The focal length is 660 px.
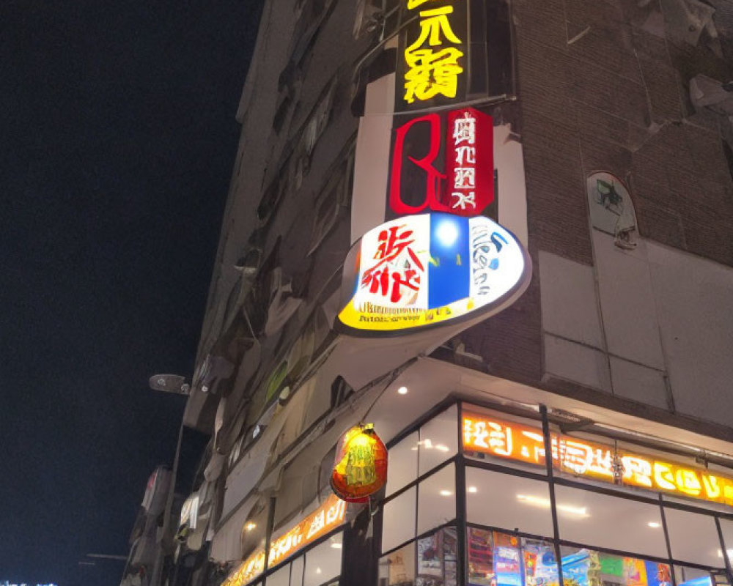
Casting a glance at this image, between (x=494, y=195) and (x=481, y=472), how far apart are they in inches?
140

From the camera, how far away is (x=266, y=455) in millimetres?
11445

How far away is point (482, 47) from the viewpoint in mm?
10141

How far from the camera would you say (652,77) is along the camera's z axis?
13.0 m

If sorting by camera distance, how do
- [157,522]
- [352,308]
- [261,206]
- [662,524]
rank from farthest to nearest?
[157,522], [261,206], [662,524], [352,308]

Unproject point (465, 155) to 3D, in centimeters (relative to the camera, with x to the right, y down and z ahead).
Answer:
(134, -185, 894)

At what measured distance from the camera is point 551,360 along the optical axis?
8.73 m

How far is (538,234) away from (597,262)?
3.55ft

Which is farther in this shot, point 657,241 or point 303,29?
point 303,29

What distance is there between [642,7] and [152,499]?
25.2 metres

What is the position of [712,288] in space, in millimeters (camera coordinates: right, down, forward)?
(5643, -78, 10852)

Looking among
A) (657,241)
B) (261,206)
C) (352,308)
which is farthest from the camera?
(261,206)

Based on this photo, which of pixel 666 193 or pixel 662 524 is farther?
pixel 666 193

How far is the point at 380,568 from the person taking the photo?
29.3 ft

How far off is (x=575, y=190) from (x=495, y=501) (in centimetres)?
507

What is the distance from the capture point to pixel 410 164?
930 cm

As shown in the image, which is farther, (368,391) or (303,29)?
(303,29)

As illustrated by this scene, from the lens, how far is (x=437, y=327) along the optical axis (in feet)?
23.3

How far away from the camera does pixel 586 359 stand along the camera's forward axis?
9.04m

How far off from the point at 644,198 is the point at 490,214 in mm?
4284

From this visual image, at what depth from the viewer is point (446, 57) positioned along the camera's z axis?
10156mm

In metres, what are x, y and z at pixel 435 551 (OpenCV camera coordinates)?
(0.82, 3.07, 7.89)

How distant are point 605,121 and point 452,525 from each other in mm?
7644
